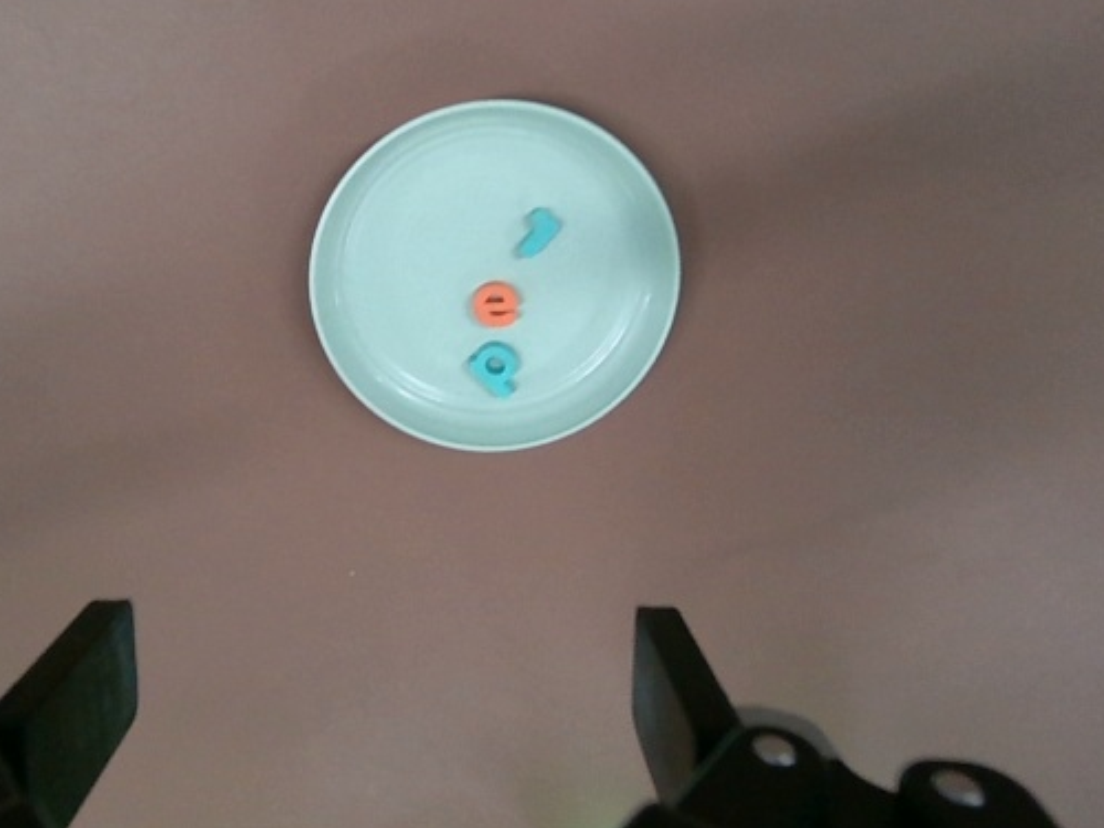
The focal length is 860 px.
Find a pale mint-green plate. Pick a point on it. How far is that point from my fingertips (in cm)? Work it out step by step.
Where the fingertips would meet: pixel (393, 626), depth ~ 16.4 cm
Pale mint-green plate: pixel (422, 224), depth ~ 46.5 cm
Ahead = object depth - fingertip depth = 46.5 - 16.4 = 30.1 cm
Right of the fingertips ~ -0.4 cm
Down from the fingertips ~ -10.9 cm
Straight-line distance = sqrt(ahead**2 + right**2 + down**2) = sqrt(30.1**2 + (-0.4)**2 + (-10.9)**2) = 32.0 cm
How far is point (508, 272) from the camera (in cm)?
47.6
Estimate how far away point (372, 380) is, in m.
0.49
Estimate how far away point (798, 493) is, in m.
0.53
